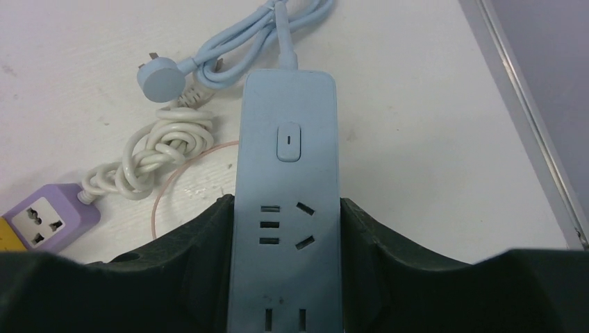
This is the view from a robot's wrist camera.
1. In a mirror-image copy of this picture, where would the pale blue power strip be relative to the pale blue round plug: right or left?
Left.
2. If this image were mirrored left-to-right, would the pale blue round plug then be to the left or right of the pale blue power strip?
Right.
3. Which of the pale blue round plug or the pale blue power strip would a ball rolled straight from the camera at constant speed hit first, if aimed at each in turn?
The pale blue power strip.
